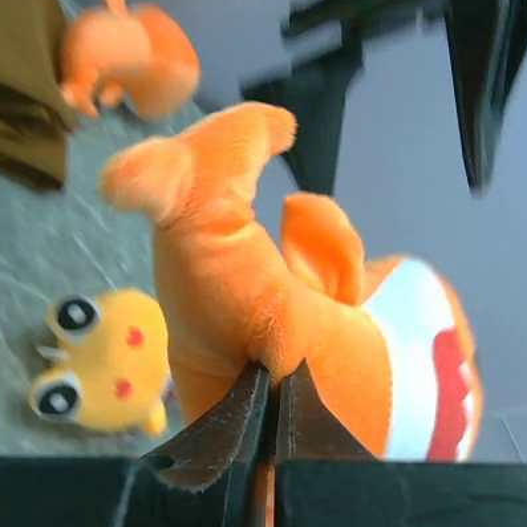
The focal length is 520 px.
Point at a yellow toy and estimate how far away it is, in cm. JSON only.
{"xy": [108, 380], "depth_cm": 39.4}
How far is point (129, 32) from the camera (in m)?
0.539
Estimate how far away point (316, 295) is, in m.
0.143
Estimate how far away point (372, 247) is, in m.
0.748
